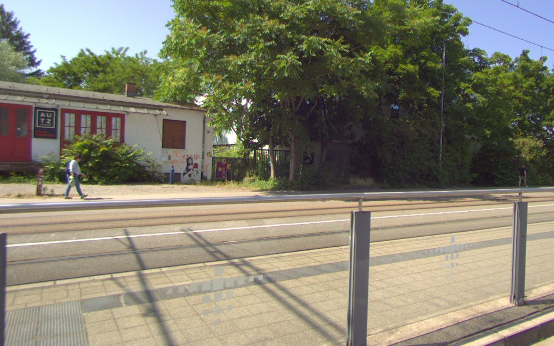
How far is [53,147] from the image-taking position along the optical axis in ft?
62.2

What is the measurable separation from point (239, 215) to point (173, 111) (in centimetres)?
1422

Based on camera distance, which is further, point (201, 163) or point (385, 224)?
point (201, 163)

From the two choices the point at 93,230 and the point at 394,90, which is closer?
the point at 93,230

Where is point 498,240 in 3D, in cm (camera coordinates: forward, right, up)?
(617, 359, -105)

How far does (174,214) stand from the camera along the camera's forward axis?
30.5ft

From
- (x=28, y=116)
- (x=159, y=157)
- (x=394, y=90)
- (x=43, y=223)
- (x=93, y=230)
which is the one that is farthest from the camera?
(x=394, y=90)

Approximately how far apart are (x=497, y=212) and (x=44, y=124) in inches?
775

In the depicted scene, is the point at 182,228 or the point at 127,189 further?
the point at 127,189

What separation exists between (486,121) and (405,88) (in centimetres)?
807

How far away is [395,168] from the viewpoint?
74.9 ft

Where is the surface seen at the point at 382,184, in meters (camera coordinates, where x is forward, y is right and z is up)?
(22.23, 6.17, -0.67)

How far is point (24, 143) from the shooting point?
1833 centimetres

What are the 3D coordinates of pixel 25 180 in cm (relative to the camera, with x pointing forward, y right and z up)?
(1686, -1117, -33)

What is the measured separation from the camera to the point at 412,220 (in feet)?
30.0

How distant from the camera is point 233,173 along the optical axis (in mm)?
27421

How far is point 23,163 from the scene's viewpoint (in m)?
17.3

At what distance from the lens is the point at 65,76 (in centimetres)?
3616

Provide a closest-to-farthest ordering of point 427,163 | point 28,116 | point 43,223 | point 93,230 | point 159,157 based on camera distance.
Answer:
1. point 93,230
2. point 43,223
3. point 28,116
4. point 159,157
5. point 427,163

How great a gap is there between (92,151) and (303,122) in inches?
408

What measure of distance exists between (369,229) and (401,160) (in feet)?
53.1

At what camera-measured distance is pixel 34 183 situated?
16.3 meters

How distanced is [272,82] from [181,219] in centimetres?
821
